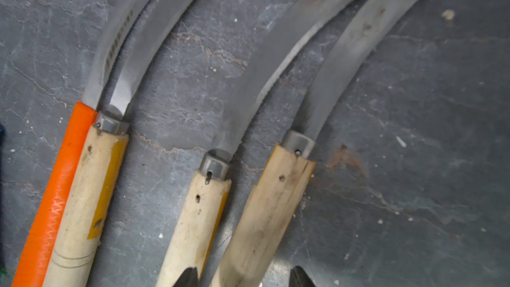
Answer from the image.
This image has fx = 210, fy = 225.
Query: Imagine arms parked at each side of the frame. Which arm, right or left, would need to stretch less to reach the wooden handle at (85,209)?
Result: Left.
Query: To move the orange-handled sickle at (27,282) farther from the middle of the picture, which way would it have to go, right or left?
Result: Left.
